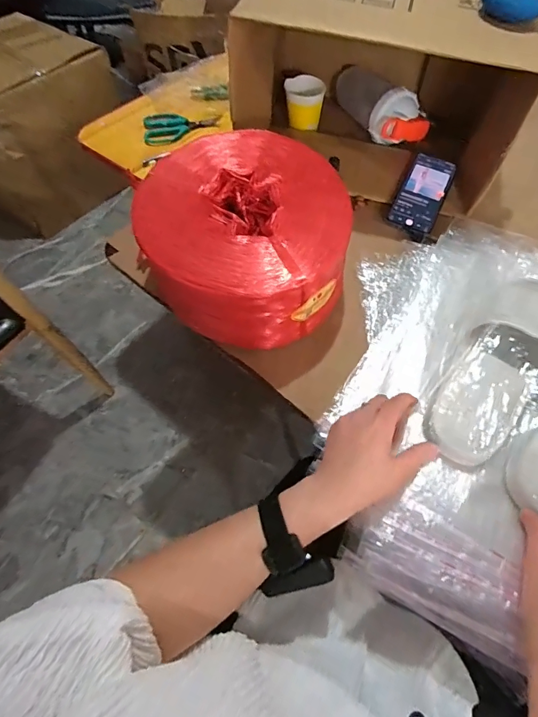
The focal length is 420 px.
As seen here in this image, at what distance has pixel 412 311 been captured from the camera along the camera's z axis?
0.532 meters

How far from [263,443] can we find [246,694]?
949mm

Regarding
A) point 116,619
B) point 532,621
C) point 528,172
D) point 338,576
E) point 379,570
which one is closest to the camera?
point 116,619

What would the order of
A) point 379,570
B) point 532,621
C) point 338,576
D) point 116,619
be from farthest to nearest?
point 338,576 → point 379,570 → point 532,621 → point 116,619

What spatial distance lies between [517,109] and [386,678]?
0.707m

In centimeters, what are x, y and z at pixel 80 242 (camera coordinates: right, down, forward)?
(-71.5, -46.1, 164.0)

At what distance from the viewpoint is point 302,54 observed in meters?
0.730

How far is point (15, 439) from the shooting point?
1.220 m

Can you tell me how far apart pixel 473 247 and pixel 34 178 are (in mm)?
1504

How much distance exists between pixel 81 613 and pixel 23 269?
1.526 meters

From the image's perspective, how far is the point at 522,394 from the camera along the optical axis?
40.9 cm

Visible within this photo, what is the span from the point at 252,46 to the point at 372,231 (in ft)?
1.028

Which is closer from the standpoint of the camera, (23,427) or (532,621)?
(532,621)

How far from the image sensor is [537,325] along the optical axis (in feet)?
1.619

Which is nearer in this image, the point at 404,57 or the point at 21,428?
the point at 404,57

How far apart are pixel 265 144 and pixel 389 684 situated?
652 mm

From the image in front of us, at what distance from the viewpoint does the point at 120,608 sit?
1.067 feet

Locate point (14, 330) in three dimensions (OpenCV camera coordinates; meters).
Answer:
(-0.519, -0.066, 0.914)

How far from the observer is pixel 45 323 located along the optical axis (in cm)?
95.6

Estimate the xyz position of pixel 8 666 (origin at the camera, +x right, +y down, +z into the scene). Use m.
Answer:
(-0.144, 0.171, 0.273)

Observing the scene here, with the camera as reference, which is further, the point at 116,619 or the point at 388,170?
the point at 388,170

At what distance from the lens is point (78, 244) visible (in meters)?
1.630

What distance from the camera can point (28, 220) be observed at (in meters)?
1.554
